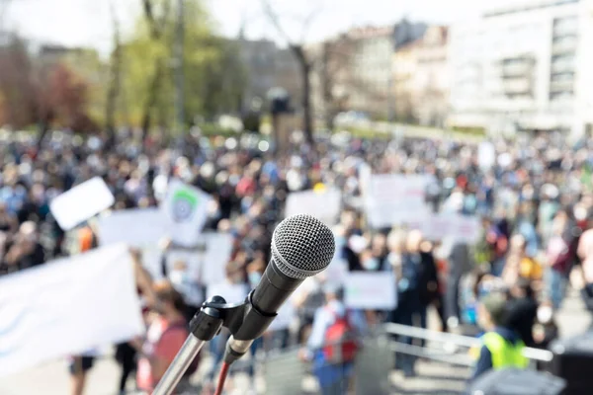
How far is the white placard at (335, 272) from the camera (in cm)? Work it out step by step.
Edges: (320, 273), (346, 273)
Physical size ≈ 28.4 cm
Size in the image = 346 − 320 = 26 px
Focal length ≈ 710 px
Depth = focal length × physical size ÷ size in the image = 710 × 28.4 ÷ 26 = 775.5 cm
